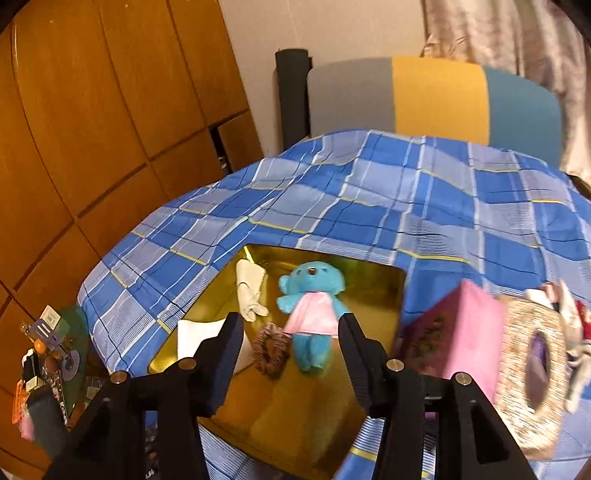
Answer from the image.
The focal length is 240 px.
camera depth of the spot at pixel [254, 116]: 138 centimetres
camera depth of the spot at pixel [125, 291]: 47 centimetres
Euclidean distance the spot at pixel [293, 459] to the spot at pixel [254, 116]: 160 centimetres
less depth (the spot at pixel [336, 368] vs the spot at pixel [262, 111]): the spot at pixel [336, 368]
distance camera to the spot at pixel [293, 459]: 18 centimetres
depth reading for the spot at pixel [130, 103]: 68 centimetres
the spot at pixel [317, 192] z distance from camera: 59 centimetres
distance from the spot at pixel [262, 111] to the spot at pixel [130, 103]: 83 centimetres
